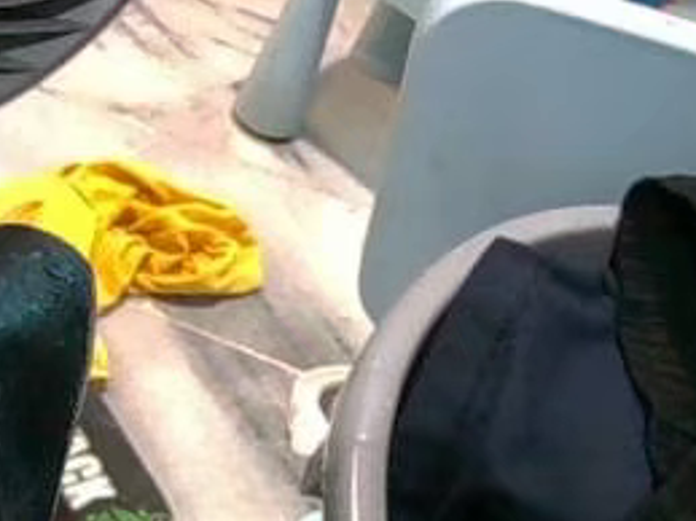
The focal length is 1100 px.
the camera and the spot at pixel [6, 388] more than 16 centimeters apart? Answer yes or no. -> No.
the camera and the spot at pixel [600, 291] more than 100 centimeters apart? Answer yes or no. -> No.
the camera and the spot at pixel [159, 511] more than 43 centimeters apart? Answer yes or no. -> Yes.
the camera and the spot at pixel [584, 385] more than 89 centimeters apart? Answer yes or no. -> No.
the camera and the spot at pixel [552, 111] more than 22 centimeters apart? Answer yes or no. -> Yes.
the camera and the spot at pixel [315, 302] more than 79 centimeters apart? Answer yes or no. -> Yes.
